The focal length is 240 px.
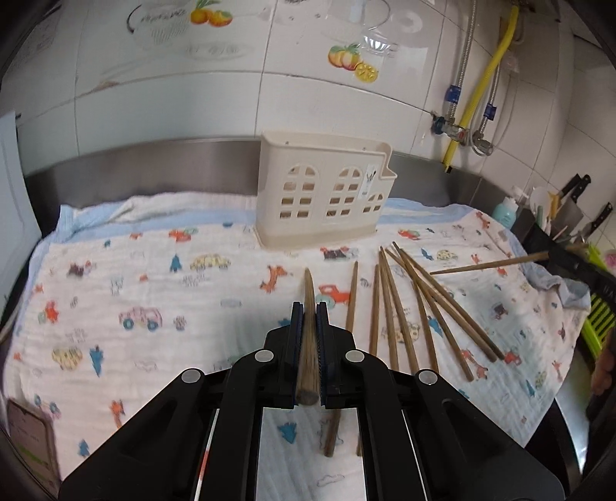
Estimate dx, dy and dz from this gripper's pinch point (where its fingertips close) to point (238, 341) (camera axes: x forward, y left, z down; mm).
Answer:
(73, 67, 51)

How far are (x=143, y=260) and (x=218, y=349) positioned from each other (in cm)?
16.1

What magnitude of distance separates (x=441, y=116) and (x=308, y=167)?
0.389m

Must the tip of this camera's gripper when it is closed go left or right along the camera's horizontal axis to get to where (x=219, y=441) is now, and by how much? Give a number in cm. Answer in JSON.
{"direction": "left", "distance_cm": 2.1}

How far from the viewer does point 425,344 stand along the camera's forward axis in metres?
0.231

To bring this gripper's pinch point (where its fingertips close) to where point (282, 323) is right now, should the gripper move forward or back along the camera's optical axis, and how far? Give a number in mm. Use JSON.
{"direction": "forward", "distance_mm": 99}

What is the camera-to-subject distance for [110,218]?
0.923 feet

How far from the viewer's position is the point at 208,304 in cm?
22.8

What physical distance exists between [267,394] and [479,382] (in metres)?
0.271

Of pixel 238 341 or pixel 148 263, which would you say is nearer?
pixel 238 341

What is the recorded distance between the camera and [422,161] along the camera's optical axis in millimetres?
459

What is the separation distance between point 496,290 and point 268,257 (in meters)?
0.396

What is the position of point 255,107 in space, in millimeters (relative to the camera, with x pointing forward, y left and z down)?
(319, 87, -223)

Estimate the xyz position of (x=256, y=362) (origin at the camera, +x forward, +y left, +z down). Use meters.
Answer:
(0.070, 0.018, 0.037)

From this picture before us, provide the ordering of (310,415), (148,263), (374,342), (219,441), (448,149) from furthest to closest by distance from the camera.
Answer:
(448,149), (148,263), (374,342), (310,415), (219,441)

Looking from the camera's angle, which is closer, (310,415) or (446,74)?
(310,415)

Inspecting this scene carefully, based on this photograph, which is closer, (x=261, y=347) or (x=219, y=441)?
(x=219, y=441)

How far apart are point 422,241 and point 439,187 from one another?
0.727ft

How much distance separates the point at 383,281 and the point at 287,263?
12.6 centimetres

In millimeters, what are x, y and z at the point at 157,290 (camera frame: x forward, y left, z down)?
(224, 172, 45)

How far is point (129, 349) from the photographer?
0.162m

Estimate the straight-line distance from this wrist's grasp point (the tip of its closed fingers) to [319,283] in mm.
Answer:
152

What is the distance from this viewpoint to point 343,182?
281 millimetres

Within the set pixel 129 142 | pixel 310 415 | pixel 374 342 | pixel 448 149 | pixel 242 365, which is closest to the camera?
pixel 242 365

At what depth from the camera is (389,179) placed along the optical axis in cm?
31.9

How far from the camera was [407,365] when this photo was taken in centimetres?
20.9

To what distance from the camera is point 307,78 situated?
1.017 ft
